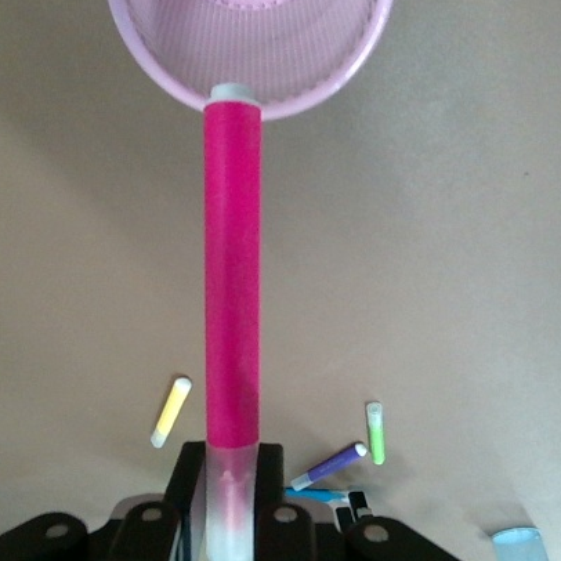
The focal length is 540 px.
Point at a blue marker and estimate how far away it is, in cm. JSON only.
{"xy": [354, 452], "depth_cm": 62.2}
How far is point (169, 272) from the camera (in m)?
0.397
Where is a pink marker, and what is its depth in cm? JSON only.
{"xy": [231, 115], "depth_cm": 13.3}
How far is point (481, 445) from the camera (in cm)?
64.1
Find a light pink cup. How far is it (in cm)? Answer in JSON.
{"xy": [283, 25], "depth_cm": 22.9}
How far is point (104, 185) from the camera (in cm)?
33.4
